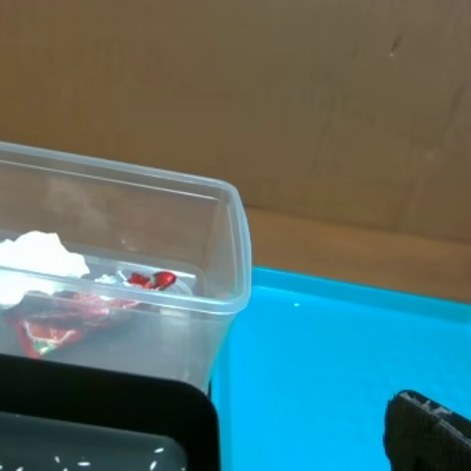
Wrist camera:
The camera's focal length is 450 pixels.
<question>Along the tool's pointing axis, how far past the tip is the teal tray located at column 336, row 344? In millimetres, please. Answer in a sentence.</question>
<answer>Depth-wise, along the approach, the teal tray lies in front of the fingers by 244 mm.</answer>
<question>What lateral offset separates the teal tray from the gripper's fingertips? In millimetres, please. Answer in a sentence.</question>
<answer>To be in line with the teal tray, the fingertips should slide 141 mm to the right.</answer>
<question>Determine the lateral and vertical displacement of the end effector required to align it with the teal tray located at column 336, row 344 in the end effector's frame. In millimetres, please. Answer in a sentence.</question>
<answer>The alignment correction needed for the teal tray located at column 336, row 344 in gripper coordinates is 141 mm to the right and 174 mm down.</answer>
